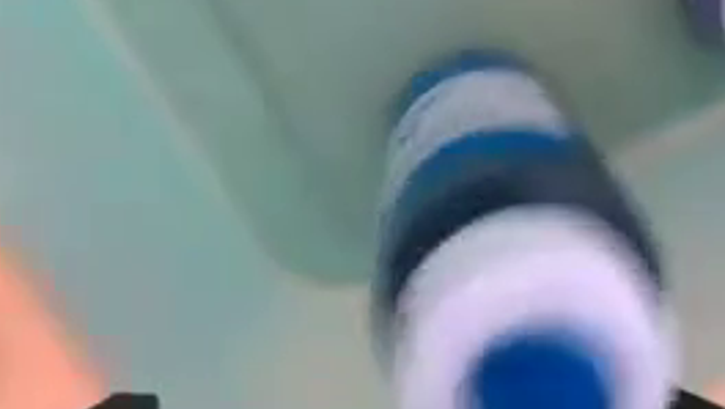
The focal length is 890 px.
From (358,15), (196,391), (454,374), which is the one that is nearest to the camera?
(454,374)

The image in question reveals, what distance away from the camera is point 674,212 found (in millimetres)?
183

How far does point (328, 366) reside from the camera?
195 millimetres

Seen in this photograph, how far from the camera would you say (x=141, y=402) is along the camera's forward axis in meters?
0.093

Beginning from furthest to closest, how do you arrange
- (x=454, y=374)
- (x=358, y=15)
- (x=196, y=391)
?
(x=196, y=391) → (x=358, y=15) → (x=454, y=374)

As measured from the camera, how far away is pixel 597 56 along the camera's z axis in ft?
0.568

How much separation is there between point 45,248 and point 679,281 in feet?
0.440

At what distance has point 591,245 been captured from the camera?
9.0 centimetres

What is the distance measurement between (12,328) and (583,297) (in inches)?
5.79

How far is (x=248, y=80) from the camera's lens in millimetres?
175

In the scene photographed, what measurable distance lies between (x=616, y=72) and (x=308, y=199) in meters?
0.065

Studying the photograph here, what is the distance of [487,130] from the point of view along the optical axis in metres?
0.122

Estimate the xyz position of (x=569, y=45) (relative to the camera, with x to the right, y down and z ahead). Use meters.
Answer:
(0.039, -0.030, 0.172)

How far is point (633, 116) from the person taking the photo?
0.176m

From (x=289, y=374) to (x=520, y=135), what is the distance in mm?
99

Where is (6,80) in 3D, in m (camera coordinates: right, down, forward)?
(-0.071, -0.025, 0.175)

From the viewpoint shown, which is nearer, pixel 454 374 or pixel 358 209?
pixel 454 374

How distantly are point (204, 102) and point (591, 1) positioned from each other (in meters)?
0.076

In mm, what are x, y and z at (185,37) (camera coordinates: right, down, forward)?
(-35, -32, 172)

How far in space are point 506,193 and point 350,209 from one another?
3.36 inches

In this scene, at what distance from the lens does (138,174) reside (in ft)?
0.593

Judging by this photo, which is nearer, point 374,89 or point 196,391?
point 374,89
